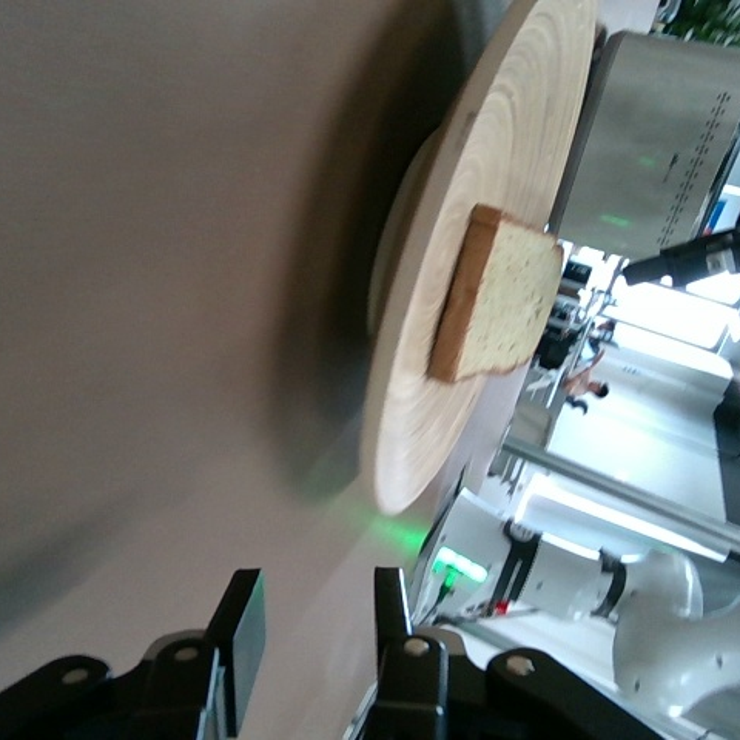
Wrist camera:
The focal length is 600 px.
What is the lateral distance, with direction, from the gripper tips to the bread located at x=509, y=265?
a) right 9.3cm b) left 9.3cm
a
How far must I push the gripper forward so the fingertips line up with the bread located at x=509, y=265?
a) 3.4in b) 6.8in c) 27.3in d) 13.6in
b
